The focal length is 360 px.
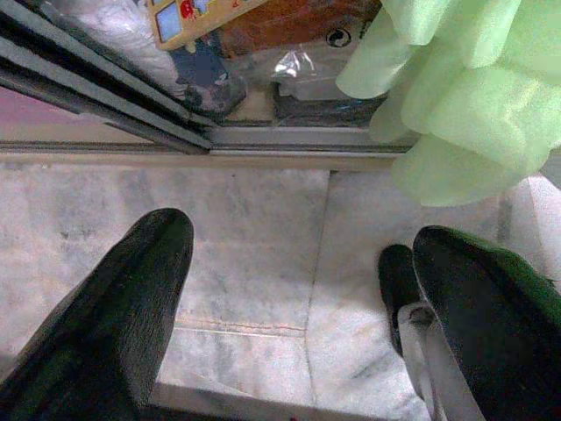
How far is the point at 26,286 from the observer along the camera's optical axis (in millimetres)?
756

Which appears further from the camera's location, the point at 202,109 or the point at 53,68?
the point at 202,109

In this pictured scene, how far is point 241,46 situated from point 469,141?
0.824 feet

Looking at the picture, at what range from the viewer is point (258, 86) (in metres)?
0.509

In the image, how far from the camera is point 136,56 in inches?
13.68

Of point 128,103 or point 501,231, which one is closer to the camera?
point 128,103

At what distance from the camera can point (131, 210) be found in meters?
0.701

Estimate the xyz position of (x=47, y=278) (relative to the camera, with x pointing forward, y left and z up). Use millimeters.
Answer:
(745, 496, -144)

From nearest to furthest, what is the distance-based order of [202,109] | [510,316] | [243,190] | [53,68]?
[510,316] < [53,68] < [202,109] < [243,190]

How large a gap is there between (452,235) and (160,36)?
32.0 cm

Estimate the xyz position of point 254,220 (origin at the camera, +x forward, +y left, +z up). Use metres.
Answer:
(0.667, 0.053, -0.019)

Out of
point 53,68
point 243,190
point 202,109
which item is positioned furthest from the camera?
point 243,190

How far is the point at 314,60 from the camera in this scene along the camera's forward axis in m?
0.367

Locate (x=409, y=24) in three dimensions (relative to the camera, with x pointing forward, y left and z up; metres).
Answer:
(0.187, -0.067, 0.098)

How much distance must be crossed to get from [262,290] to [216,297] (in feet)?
0.302

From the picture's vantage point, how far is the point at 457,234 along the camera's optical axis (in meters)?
0.086

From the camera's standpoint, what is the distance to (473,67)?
0.624 feet

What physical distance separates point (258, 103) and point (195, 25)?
0.254 m

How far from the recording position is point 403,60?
0.676 ft

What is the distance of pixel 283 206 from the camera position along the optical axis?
64.9cm

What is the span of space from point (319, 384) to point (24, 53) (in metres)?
0.626

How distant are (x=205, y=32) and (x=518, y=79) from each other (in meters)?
0.237

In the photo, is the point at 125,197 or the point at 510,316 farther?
the point at 125,197
